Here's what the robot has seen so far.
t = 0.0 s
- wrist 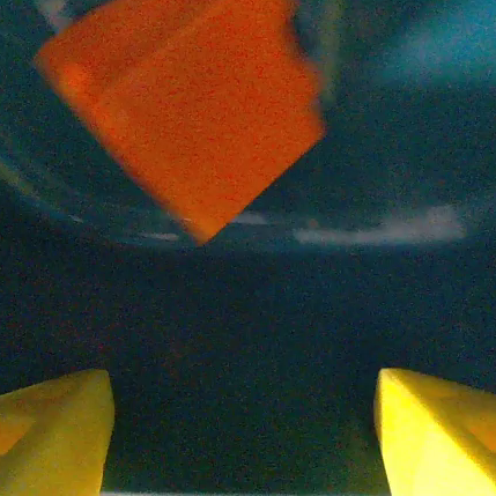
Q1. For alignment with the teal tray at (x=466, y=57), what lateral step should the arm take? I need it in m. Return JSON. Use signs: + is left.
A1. {"left_m": -0.054}

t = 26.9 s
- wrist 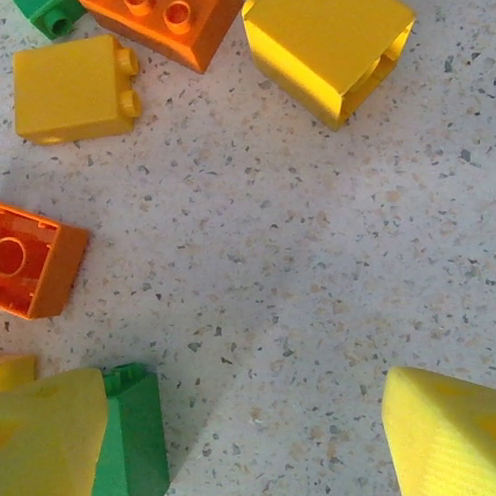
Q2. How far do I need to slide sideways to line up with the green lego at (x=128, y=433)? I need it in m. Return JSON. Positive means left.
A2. {"left_m": 0.032}

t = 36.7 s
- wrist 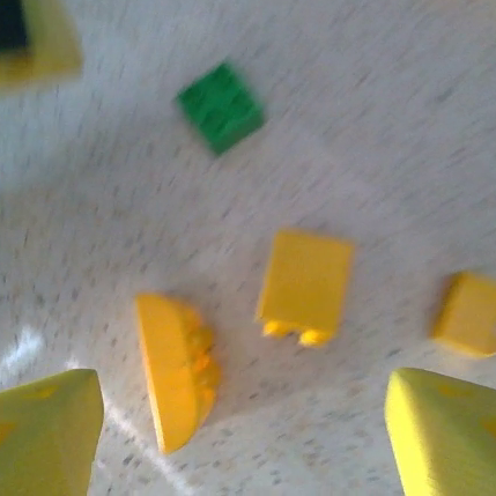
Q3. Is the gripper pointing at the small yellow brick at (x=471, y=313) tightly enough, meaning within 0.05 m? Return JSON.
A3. {"result": false}

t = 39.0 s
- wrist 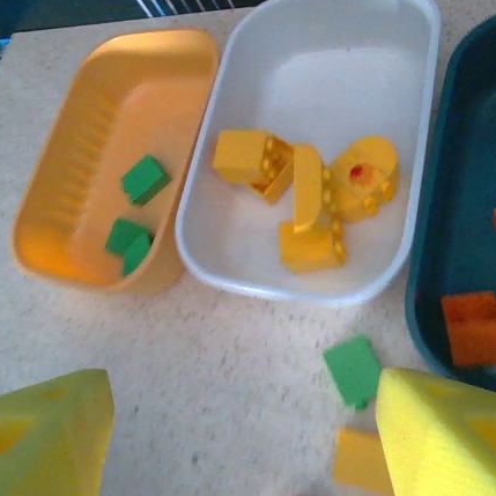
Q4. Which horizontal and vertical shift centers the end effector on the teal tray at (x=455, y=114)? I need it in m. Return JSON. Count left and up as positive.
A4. {"left_m": -0.144, "up_m": 0.004}

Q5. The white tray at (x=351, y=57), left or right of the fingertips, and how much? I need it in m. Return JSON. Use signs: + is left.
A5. {"left_m": -0.096}

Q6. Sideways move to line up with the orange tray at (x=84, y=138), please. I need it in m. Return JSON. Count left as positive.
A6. {"left_m": 0.156}

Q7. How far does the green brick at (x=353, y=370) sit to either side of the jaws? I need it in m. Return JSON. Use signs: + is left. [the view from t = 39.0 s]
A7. {"left_m": -0.074}

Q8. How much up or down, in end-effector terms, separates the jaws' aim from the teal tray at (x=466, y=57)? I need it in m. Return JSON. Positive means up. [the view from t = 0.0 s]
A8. {"up_m": 0.060}

